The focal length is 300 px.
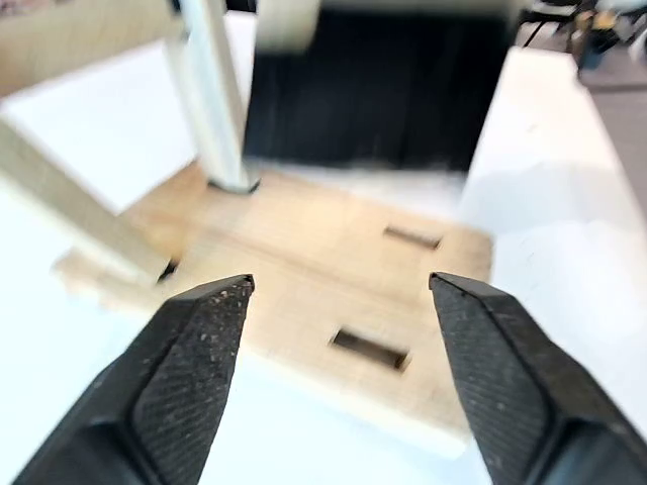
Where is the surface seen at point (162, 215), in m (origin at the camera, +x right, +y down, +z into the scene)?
(-0.116, -0.031, 0.208)

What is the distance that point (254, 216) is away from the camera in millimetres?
214

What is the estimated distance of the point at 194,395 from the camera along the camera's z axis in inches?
2.57

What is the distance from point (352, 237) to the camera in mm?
206

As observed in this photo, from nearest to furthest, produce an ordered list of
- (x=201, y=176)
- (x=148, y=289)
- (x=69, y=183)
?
(x=69, y=183), (x=148, y=289), (x=201, y=176)

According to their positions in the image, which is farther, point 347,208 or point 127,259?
point 347,208

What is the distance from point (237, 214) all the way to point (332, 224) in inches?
2.65

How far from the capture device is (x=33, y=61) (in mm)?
105

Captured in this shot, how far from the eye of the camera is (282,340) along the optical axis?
157 mm

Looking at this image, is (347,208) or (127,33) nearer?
(127,33)

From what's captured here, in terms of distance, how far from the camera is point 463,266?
194mm

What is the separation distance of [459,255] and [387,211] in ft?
0.193

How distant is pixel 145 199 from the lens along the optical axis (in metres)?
0.217

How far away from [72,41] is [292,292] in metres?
0.141

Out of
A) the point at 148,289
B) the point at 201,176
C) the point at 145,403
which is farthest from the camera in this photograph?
the point at 201,176

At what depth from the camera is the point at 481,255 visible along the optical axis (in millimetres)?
202

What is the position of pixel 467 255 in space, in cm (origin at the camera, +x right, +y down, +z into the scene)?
(8.9, -0.4, 20.1)

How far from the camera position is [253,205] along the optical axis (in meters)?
0.222

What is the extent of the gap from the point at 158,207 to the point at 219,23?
4.69 inches

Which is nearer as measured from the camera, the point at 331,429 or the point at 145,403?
the point at 145,403

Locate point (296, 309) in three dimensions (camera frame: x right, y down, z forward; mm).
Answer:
(-20, 27, 169)

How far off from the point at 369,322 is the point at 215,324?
0.341 ft

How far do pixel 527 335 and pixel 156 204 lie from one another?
230 mm
